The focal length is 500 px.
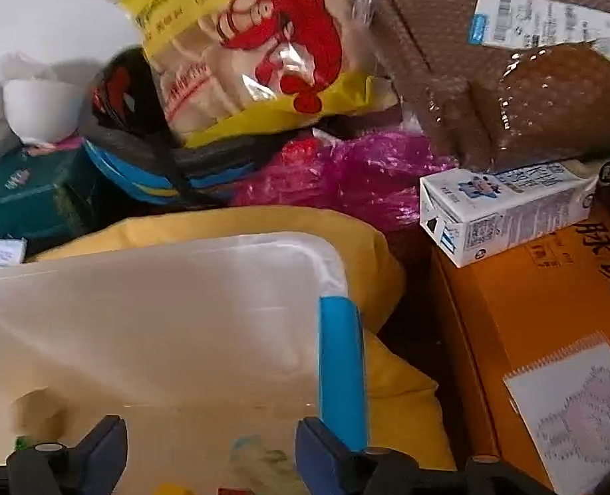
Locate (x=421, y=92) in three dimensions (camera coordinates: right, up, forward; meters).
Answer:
(0.072, 0.094, 0.285)

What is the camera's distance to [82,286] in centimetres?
26.1

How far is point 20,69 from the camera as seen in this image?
1.462 feet

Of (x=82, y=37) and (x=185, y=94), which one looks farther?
(x=82, y=37)

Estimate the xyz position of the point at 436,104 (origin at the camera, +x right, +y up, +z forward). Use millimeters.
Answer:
(77, 83, 272)

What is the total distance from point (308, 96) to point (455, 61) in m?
0.126

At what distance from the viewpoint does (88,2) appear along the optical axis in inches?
18.84

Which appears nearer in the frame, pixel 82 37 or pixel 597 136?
pixel 597 136

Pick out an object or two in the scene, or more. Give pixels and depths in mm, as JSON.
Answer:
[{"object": "yellow snack bag", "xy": [251, 12], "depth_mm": 375}, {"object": "pale green toy", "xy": [271, 474], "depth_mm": 266}, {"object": "small milk carton", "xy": [507, 211], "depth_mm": 265}, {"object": "orange box", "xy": [550, 344], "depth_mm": 232}]

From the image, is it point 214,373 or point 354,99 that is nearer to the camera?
point 214,373

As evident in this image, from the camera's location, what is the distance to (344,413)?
6.47 inches

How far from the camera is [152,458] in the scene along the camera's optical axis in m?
0.297

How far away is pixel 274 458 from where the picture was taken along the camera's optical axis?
27.9 centimetres

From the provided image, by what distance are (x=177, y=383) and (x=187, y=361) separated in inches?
1.02

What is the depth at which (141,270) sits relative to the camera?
0.256 metres

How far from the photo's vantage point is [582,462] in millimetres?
182

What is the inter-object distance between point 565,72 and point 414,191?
6.19 inches

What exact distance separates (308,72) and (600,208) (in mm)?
236
